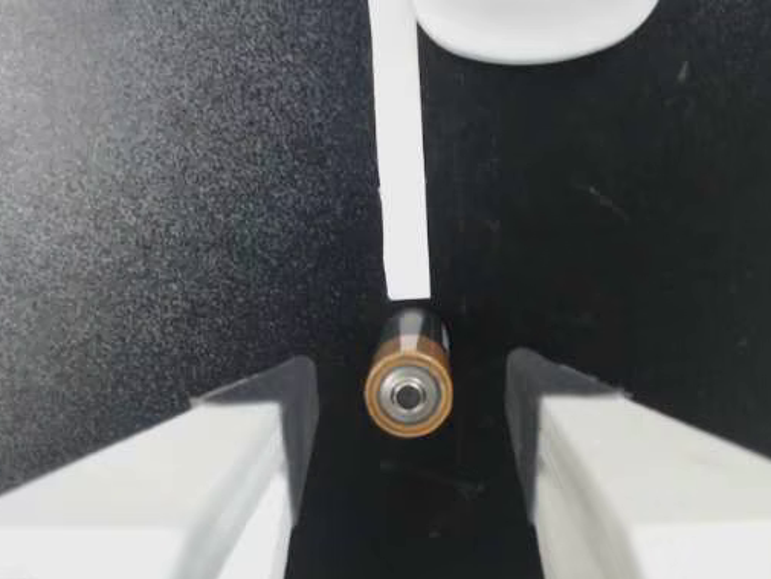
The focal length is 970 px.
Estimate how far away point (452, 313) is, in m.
0.20
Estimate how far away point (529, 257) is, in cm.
19.6
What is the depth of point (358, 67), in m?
0.19
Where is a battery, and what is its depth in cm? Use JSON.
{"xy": [409, 381], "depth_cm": 15.5}
